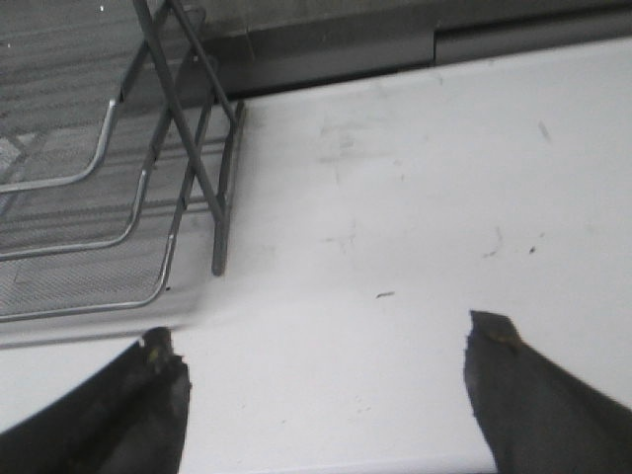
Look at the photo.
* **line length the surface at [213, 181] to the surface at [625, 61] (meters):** 0.490
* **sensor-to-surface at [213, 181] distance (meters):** 0.530
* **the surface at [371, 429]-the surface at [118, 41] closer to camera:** surface at [371, 429]
